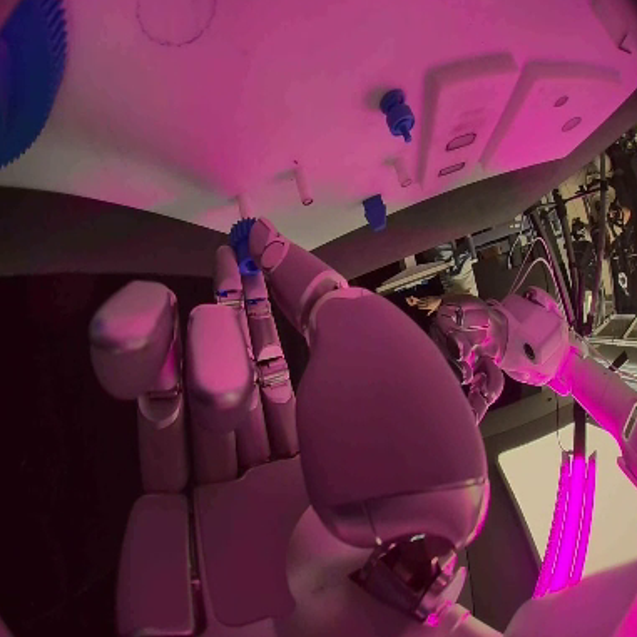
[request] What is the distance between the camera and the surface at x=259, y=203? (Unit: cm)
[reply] 15.6 cm or so.
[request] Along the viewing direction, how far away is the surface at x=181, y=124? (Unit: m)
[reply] 0.072 m.
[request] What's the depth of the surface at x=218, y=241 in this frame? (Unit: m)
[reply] Its depth is about 0.203 m.
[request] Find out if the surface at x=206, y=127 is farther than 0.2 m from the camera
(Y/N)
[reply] N
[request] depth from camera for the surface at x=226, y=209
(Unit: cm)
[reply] I'd say 14.7 cm.
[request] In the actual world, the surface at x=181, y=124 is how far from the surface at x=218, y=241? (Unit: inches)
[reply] approx 5.4 in
